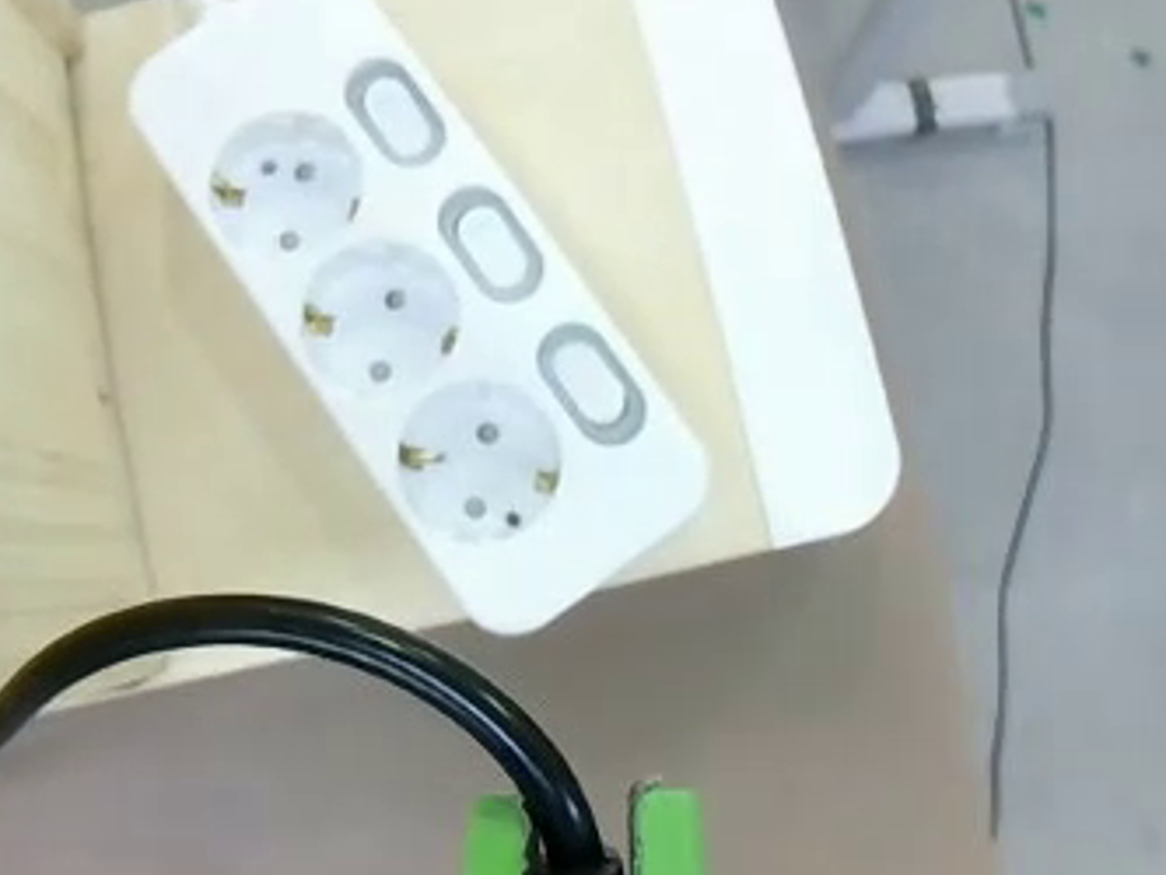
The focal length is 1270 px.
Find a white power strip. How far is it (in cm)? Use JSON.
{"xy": [484, 386], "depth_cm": 30.3}
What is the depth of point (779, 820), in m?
0.385
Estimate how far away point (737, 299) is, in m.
0.346
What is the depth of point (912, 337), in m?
1.356
